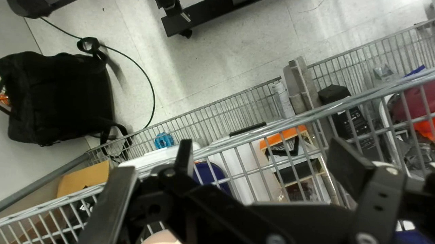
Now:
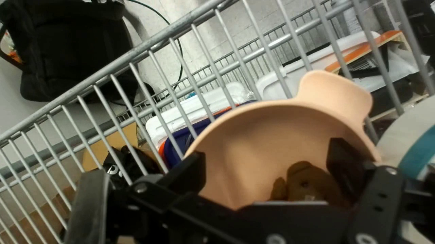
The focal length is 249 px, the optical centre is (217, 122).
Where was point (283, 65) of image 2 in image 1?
[230, 135]
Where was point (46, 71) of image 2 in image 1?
[35, 122]
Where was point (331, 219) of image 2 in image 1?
on the gripper
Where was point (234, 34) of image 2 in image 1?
[200, 90]
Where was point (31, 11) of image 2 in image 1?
[28, 74]
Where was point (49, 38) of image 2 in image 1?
[41, 95]
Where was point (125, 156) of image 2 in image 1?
hidden
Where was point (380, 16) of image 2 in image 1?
[305, 102]
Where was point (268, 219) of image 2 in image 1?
on the gripper
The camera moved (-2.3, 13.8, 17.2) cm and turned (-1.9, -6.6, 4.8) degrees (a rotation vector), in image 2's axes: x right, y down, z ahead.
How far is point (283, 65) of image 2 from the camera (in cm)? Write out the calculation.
Match in image 1: (230, 135)
Lens distortion: small
With the camera's turn undone = (230, 135) rotated by (1.9, 6.6, -4.8) degrees = (260, 124)
Shift in y = 124 - 65 = 59 px
Pixels from centre = 124 - 122 = 2 px
Depth = (focal length * move down - pixels from centre * move ahead) / shift = (249 * 13.8 - 2 * 17.2) / 59 = (3436.2 - 34.4) / 59 = 3401.8 / 59 = 57.7 cm
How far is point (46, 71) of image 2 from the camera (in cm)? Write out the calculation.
Match in image 1: (35, 122)
Lens distortion: small
With the camera's turn undone = (35, 122) rotated by (1.9, 6.6, -4.8) degrees = (76, 127)
Shift in y = 127 - 71 = 56 px
Pixels from centre = 127 - 122 = 5 px
Depth = (focal length * move down - pixels from centre * move ahead) / shift = (249 * 13.8 - 5 * 17.2) / 56 = (3436.2 - 86) / 56 = 3350.2 / 56 = 59.8 cm
